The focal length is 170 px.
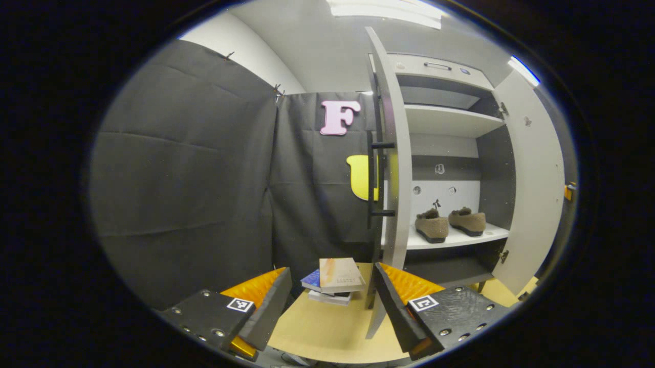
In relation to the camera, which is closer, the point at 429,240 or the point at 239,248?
the point at 429,240

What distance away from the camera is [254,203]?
922mm

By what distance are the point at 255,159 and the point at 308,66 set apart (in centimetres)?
203.6

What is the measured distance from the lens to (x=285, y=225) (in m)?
1.040

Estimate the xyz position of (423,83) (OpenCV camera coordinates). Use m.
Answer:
(0.355, -0.442, 0.417)

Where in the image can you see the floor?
(274, 357)

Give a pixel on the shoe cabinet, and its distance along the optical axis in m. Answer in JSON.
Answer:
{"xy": [451, 120], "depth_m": 0.426}

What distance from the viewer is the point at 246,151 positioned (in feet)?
2.810

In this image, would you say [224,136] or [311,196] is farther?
[311,196]

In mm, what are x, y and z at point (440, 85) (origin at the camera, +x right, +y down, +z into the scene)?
(426, -440, 398)

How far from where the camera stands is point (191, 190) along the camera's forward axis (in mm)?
533

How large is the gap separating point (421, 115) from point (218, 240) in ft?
3.562

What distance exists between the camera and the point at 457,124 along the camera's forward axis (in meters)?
0.442

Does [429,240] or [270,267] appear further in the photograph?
[270,267]

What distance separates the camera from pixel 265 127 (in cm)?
98.5

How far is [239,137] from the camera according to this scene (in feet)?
2.591

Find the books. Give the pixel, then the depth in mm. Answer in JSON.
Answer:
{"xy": [335, 279], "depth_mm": 663}

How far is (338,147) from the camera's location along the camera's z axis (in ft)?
3.221

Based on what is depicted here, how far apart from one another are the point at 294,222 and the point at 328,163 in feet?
1.580

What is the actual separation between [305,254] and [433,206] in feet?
2.872
